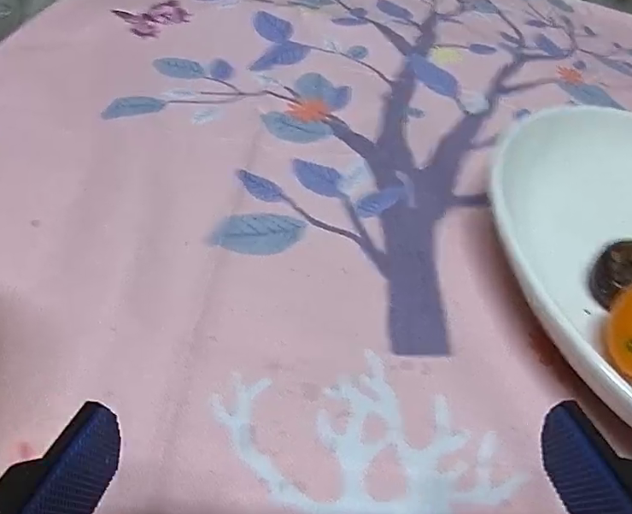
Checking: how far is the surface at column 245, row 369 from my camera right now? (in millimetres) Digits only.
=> 187
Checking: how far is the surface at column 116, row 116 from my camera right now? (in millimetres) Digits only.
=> 296
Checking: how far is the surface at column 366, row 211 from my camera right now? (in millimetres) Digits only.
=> 251
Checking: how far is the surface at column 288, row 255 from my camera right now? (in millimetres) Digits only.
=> 229
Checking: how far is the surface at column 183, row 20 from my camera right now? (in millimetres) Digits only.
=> 399
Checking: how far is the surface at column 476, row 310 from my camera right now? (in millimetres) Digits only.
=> 208
